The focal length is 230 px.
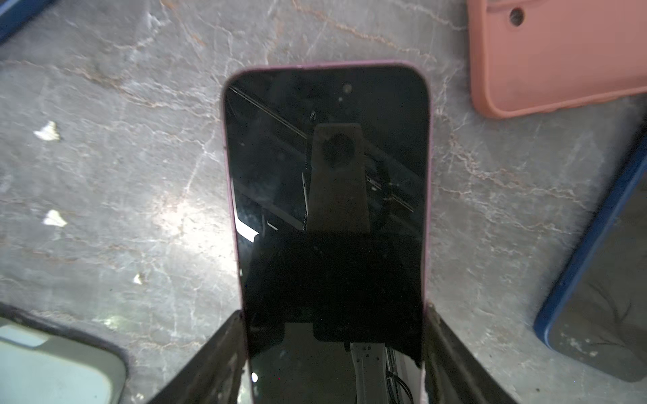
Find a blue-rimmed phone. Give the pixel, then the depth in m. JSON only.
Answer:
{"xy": [602, 279], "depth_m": 0.123}

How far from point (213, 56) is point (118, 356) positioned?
0.529ft

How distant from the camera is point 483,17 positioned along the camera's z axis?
10.5cm

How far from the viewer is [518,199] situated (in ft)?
0.407

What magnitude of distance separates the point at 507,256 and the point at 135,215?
7.93 inches

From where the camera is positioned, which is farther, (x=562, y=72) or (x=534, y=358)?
(x=534, y=358)

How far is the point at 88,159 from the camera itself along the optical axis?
11.4 cm

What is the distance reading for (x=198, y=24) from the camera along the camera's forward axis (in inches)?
4.24

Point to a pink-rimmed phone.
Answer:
(329, 195)

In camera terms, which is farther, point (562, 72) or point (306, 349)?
point (562, 72)

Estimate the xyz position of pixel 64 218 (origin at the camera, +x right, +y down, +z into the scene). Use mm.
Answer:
(-137, 12, 117)

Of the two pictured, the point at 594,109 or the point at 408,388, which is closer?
the point at 408,388

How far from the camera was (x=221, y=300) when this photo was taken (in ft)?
0.413

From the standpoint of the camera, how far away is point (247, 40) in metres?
0.109

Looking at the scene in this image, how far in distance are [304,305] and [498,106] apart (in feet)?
0.418

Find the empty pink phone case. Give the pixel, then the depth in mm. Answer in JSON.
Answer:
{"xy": [560, 59], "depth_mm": 115}

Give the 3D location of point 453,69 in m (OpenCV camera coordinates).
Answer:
(0.061, -0.058, 0.114)

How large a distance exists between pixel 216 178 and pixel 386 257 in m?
0.091

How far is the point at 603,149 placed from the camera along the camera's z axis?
4.80 inches

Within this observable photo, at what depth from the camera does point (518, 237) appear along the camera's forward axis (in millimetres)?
127
